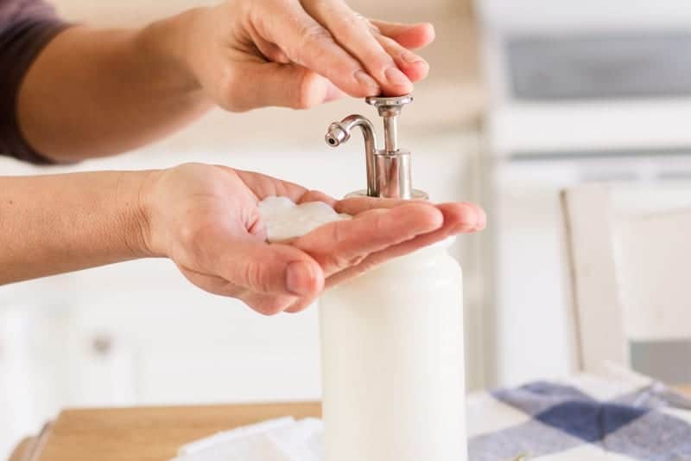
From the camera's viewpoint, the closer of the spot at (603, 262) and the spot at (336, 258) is the spot at (336, 258).
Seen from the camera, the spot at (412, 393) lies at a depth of 27.5 inches.
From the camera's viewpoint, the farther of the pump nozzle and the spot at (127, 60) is the spot at (127, 60).
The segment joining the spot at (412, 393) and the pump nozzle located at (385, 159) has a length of 4.6 inches.
